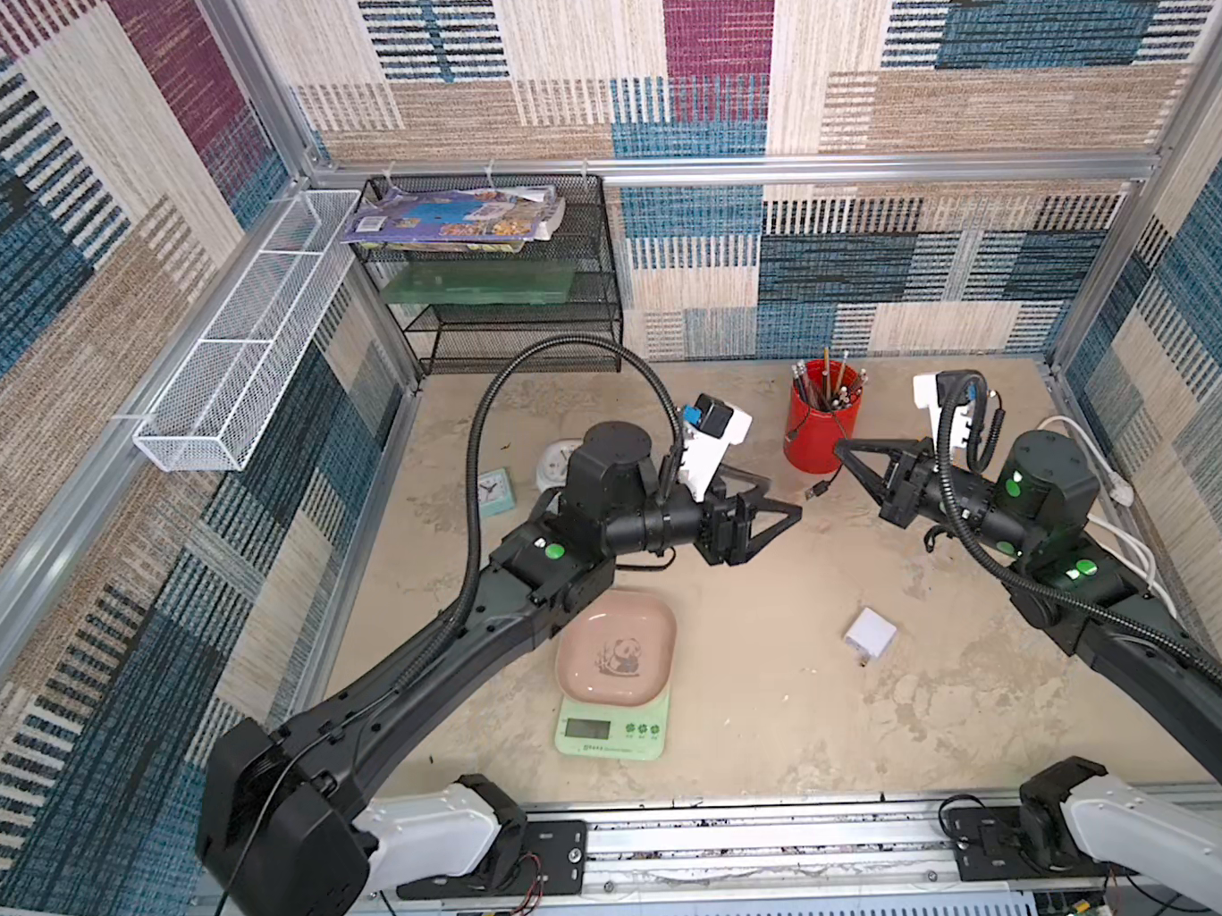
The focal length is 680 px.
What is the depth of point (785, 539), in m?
1.01
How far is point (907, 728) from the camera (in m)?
0.84
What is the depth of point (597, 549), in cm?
57.3
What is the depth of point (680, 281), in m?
1.14
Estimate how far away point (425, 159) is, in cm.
94.6
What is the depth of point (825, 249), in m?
1.10
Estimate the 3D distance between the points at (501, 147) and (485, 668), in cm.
73.5
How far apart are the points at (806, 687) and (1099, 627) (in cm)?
43.4
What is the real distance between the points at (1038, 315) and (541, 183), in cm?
86.9
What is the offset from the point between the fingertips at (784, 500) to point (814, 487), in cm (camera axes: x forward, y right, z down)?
2.5, 3.5, -1.1
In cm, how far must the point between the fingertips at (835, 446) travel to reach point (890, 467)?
6.4
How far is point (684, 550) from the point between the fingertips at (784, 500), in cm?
11.6
